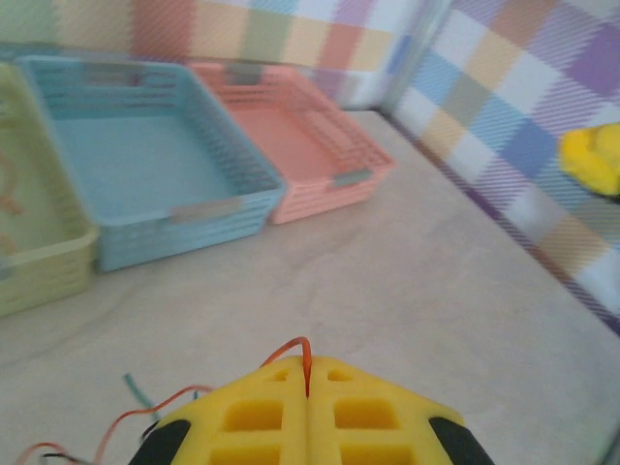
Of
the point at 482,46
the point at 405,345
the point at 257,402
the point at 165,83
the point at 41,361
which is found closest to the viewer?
the point at 257,402

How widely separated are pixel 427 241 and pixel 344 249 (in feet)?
0.540

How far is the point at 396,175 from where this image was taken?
0.723 metres

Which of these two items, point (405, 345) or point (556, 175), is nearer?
point (405, 345)

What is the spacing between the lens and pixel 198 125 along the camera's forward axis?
1.854ft

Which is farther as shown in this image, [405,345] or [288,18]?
[288,18]

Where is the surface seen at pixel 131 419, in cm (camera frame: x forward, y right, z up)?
(30.2, -13.9, -14.9)

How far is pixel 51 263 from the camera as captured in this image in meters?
0.299

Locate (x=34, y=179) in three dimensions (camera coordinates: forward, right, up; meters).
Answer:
(0.422, -0.303, 0.061)

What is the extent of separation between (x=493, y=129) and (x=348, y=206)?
0.401 metres

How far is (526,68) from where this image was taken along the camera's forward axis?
705 millimetres

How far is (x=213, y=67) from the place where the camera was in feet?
1.957

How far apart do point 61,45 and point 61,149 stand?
9.17 inches

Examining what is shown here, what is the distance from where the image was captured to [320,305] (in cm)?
44.8

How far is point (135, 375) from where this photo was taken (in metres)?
0.326

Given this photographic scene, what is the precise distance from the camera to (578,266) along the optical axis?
699mm

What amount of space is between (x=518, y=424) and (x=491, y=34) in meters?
0.697
